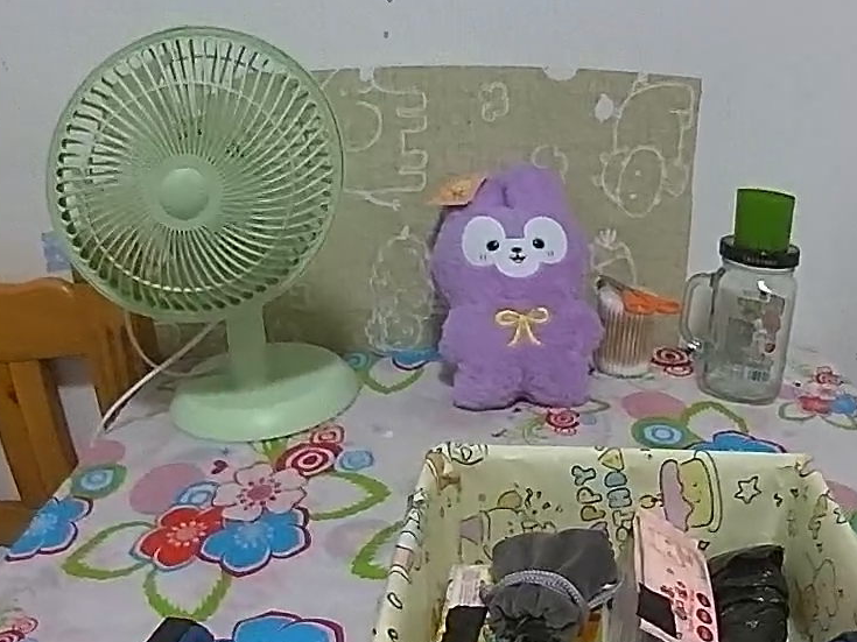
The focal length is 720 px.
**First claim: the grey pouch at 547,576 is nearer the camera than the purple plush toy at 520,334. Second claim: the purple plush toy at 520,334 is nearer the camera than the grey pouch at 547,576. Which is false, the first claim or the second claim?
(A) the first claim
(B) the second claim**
(B)

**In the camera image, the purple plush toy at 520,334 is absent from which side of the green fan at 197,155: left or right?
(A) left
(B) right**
(A)

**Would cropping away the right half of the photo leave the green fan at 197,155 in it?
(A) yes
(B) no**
(A)

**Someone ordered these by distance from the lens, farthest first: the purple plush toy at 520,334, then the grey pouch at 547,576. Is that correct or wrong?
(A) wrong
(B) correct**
(B)

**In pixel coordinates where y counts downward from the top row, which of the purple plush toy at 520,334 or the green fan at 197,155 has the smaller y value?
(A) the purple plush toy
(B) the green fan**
(B)

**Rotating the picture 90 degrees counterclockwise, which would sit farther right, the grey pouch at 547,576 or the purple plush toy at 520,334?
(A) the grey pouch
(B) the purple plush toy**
(A)

